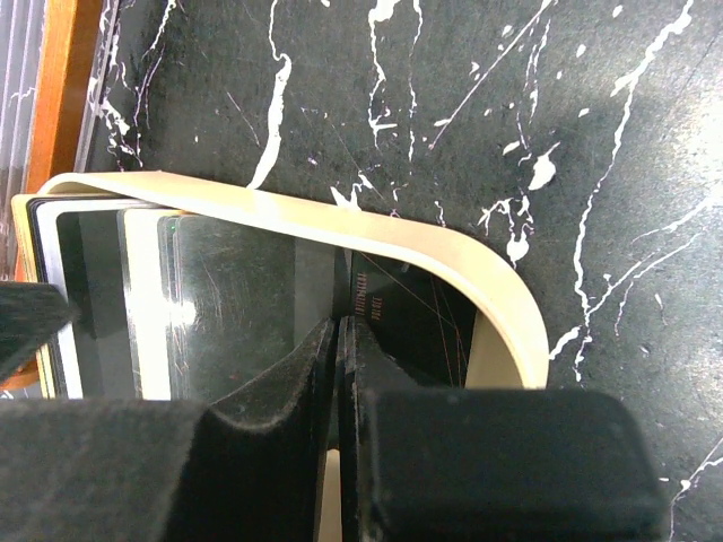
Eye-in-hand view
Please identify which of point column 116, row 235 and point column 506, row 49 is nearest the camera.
Point column 506, row 49
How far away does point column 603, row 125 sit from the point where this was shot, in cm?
11.2cm
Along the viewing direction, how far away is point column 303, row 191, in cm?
15.8cm
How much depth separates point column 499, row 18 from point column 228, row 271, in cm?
2.8cm
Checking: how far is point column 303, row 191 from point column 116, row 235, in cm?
6.4cm
